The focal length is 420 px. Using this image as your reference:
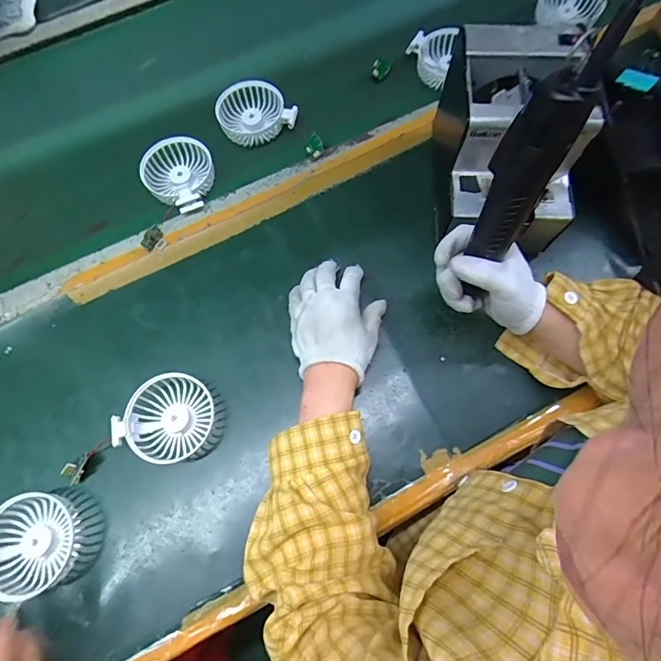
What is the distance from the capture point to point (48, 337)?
48.6 centimetres

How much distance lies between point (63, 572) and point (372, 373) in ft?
1.173

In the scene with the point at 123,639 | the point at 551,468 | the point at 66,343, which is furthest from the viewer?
the point at 66,343

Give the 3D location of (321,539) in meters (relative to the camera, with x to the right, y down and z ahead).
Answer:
(-0.008, 0.174, 0.353)

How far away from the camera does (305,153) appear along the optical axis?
555mm

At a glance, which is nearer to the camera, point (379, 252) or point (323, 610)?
point (323, 610)

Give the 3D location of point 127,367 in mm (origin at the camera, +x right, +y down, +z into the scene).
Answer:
(-229, 42, 477)

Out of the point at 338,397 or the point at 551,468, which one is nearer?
the point at 551,468

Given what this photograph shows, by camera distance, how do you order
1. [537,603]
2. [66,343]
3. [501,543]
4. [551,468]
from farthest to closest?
[66,343] → [551,468] → [501,543] → [537,603]

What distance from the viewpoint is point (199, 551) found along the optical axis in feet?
1.359

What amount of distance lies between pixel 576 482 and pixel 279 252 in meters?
0.427

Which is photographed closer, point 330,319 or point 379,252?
point 330,319

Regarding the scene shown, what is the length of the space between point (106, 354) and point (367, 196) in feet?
1.181

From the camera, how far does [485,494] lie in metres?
0.327

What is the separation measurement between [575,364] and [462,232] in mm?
187

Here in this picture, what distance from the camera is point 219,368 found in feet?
1.572

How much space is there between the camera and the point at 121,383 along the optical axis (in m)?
0.471

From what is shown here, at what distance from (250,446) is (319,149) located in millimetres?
372

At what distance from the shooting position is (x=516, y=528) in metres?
0.267

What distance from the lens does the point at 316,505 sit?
0.355 metres

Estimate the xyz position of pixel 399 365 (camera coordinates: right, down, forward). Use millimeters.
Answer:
(76, 38, 469)

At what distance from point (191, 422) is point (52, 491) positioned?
151 mm

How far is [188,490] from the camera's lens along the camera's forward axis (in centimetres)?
43.6
